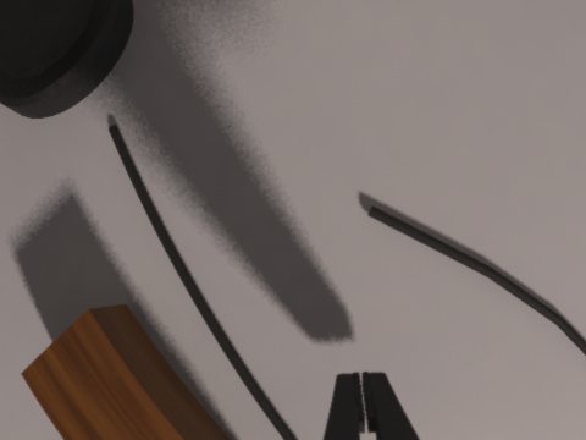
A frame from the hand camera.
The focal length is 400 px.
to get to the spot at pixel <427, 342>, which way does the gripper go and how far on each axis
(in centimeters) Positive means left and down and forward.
[-2.8, -0.7, 1.4]

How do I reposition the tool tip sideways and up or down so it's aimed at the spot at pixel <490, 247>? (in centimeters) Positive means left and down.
[-5.6, -4.3]

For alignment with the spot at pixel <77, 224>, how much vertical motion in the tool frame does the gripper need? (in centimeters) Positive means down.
-5.3

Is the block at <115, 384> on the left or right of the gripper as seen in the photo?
left

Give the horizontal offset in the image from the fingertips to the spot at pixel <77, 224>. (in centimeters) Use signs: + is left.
12.4

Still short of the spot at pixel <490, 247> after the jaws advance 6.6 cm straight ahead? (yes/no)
no

